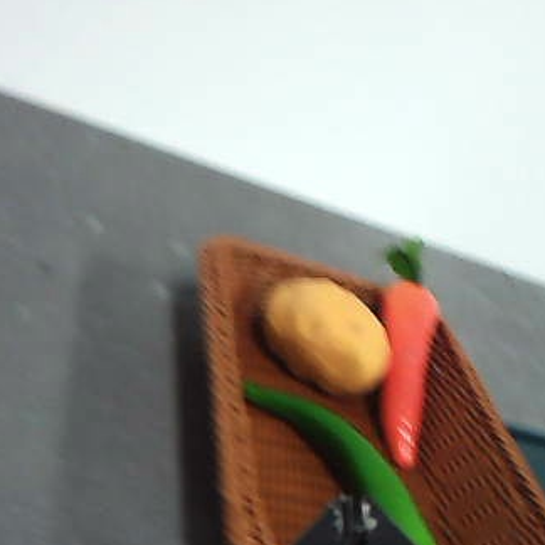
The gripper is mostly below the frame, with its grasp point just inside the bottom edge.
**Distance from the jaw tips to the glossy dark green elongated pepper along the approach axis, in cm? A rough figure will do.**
~28cm

